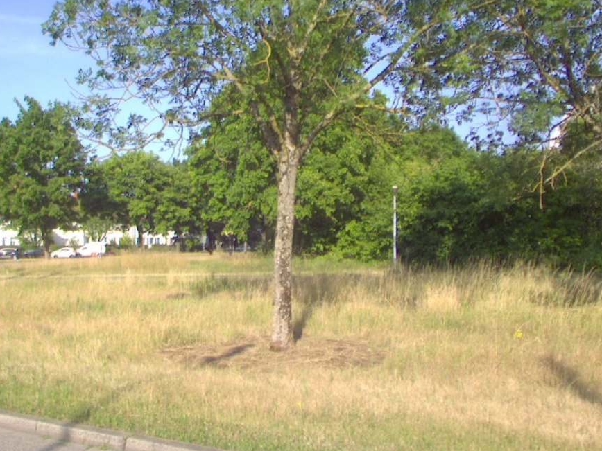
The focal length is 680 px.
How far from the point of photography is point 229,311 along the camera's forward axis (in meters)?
14.7

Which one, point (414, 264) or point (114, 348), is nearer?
point (114, 348)

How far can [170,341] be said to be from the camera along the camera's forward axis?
38.8ft

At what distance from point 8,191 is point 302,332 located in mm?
37894

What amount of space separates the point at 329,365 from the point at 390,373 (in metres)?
0.88

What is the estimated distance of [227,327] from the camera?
42.9 ft

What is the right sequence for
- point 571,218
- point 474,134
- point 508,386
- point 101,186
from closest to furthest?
point 508,386 → point 474,134 → point 571,218 → point 101,186

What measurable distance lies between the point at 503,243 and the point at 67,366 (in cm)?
2332

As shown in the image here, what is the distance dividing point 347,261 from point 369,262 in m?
0.99

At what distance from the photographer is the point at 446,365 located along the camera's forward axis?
894cm

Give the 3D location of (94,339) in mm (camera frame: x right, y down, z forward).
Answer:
(-3577, 1898, 11386)

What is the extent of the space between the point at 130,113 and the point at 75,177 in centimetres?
3558

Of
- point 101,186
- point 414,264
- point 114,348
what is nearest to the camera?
point 114,348

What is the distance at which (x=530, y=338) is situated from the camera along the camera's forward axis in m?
10.7

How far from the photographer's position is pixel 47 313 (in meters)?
14.7

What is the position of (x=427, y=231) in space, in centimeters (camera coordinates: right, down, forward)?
(514, 28, 2911)

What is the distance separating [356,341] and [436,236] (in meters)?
17.7

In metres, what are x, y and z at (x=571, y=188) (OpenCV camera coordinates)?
(10.09, -1.31, 27.45)

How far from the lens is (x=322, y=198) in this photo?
104 feet

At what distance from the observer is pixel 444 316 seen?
41.4 ft

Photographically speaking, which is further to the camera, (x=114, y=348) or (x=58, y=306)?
(x=58, y=306)

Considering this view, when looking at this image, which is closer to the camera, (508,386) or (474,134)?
(508,386)

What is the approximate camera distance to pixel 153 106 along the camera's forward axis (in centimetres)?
1194
